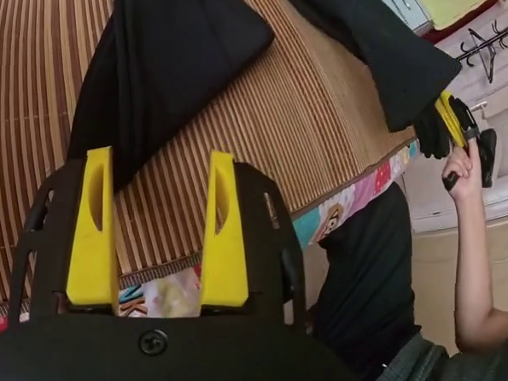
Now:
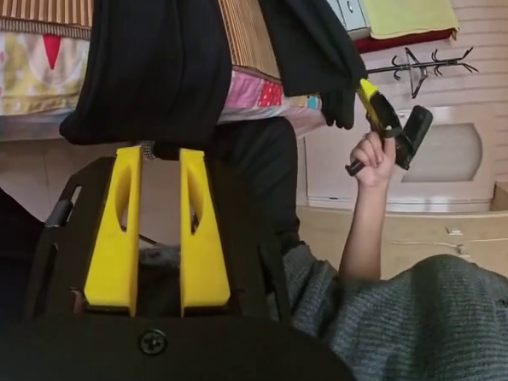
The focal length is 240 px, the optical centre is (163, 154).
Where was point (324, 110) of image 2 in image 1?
[422, 147]
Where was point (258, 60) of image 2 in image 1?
[369, 149]
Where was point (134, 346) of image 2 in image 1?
on the gripper
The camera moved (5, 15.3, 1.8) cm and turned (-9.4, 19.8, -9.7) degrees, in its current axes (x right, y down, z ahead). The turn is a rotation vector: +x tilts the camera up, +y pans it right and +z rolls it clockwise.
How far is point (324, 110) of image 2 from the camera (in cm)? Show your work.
Same point in image 1: (422, 147)
Lens distortion: too large to triangulate
Depth ≈ 73.5 cm
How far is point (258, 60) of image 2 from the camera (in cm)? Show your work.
Same point in image 1: (369, 149)
Lens distortion: too large to triangulate
Depth ≈ 40.6 cm
